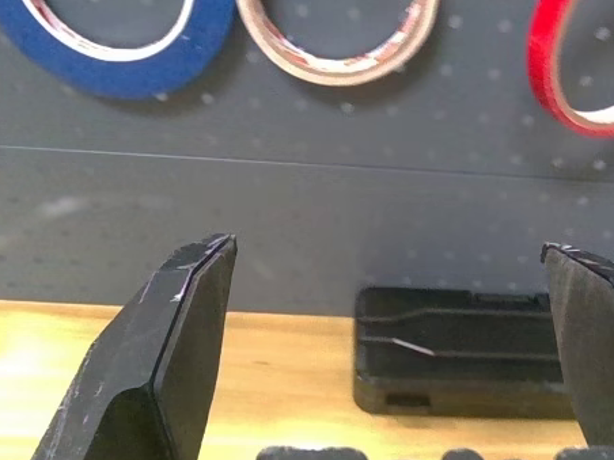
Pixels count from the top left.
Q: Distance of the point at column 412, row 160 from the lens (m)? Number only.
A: 0.305
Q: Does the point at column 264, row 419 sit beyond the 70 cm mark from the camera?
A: no
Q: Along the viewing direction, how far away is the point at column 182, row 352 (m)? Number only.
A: 0.093
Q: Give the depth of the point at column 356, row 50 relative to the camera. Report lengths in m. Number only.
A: 0.265
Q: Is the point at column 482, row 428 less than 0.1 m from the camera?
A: no
